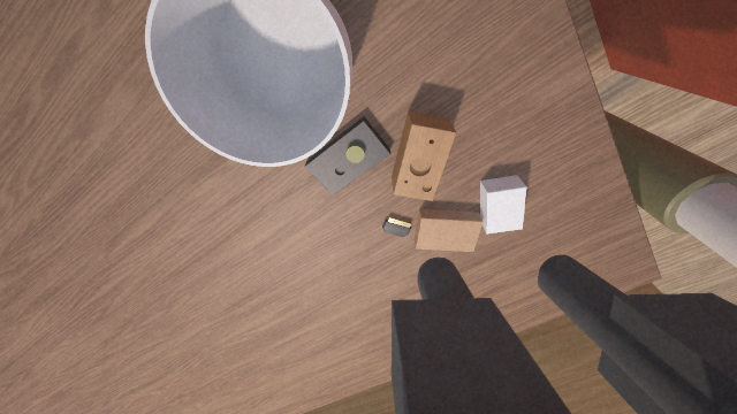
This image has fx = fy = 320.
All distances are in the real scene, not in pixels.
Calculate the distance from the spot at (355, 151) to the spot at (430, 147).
About 3.2 inches.
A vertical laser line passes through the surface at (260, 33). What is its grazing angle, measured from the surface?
About 90 degrees.
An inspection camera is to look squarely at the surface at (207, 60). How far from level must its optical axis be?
About 6 degrees.
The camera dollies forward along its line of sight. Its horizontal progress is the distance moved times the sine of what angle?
About 33 degrees.
